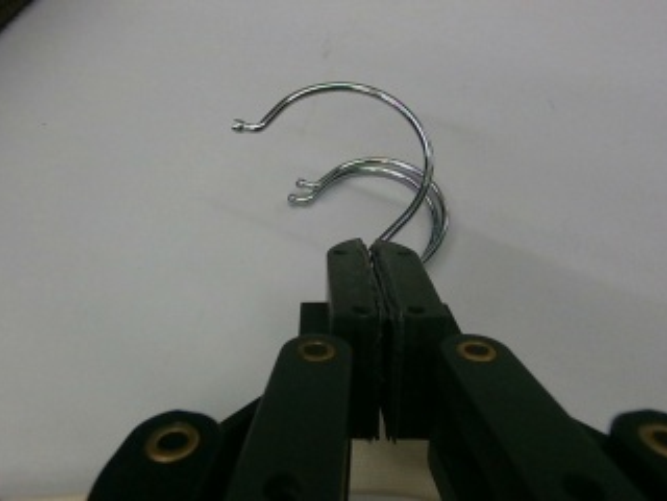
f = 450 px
**Question:** Depth of the point at (442, 111) from the viewer?
**Answer:** Roughly 0.171 metres

**Question:** Depth of the point at (390, 92) from the viewer?
**Answer:** Roughly 0.178 metres

**Question:** Depth of the point at (580, 178) from the viewer?
**Answer:** Roughly 0.150 metres

**Question:** Depth of the point at (605, 337) from the viewer?
**Answer:** Roughly 0.127 metres

**Question:** Depth of the point at (78, 161) from the viewer?
**Answer:** Roughly 0.188 metres

